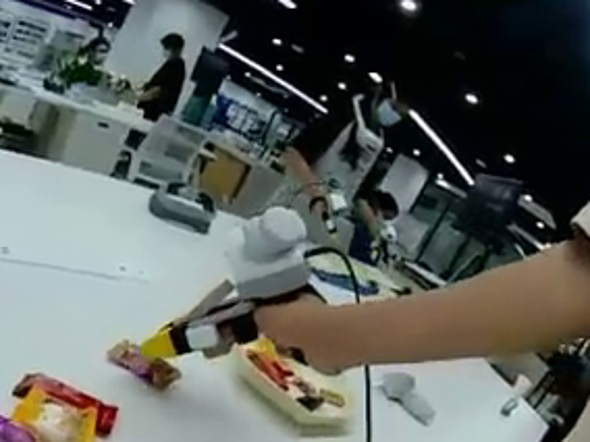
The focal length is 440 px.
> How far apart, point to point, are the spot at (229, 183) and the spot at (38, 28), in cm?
Roughly 342.4 cm in a straight line.
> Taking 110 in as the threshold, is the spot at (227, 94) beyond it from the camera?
Yep
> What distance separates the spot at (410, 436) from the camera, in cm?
About 67.7 cm.
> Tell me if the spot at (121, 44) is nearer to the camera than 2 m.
Nope
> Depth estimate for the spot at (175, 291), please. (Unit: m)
It's roughly 0.694 m from the lens.
